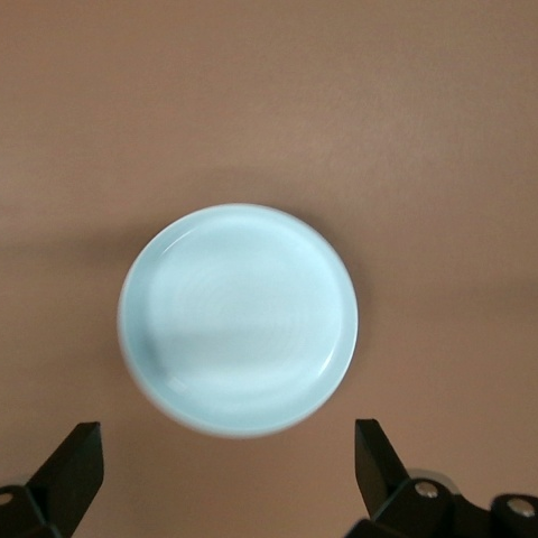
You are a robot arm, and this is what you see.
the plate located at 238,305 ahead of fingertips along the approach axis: 18.8 centimeters
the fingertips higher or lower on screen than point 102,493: higher
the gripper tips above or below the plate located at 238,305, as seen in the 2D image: below
